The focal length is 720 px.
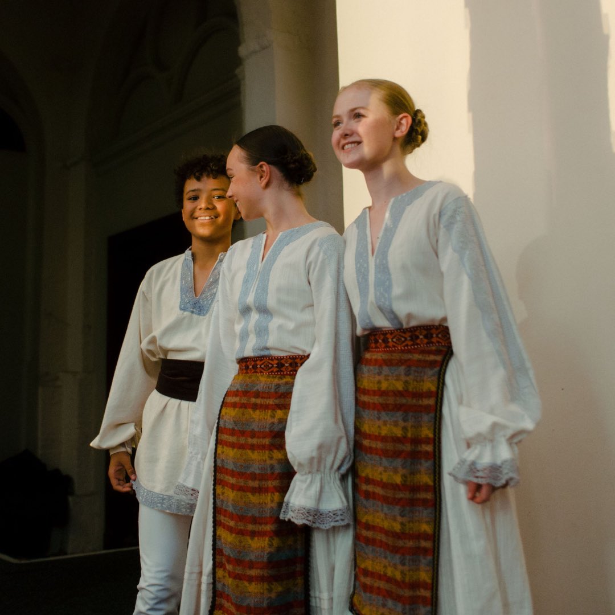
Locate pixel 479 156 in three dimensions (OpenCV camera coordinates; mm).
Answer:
(531, -466, 2227)

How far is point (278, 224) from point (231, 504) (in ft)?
2.66

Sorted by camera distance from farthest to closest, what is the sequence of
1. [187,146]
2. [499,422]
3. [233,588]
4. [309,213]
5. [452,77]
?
1. [187,146]
2. [309,213]
3. [452,77]
4. [233,588]
5. [499,422]

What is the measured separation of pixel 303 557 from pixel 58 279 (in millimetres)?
4709

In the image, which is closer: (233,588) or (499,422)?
(499,422)

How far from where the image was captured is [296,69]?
10.3 ft

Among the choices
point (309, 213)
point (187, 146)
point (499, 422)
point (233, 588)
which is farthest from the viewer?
point (187, 146)

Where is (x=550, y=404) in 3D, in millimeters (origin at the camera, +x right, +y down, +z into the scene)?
(681, 271, 2018)

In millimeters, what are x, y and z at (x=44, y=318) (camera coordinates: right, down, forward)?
(-2168, 92, 5953)

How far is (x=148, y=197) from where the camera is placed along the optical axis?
5.62m

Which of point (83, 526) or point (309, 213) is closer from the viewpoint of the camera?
point (309, 213)

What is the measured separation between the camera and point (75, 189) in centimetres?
611

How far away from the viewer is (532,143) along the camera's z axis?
208cm

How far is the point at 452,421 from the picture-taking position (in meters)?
1.63

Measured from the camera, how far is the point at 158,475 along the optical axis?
2352mm

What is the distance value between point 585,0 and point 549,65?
19cm

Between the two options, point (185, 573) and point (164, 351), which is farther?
point (164, 351)

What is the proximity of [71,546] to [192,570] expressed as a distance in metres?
3.99

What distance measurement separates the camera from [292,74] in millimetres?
3117

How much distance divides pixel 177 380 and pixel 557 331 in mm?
1221

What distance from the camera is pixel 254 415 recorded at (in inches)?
75.4

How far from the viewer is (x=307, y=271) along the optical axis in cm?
197

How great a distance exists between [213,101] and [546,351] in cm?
372
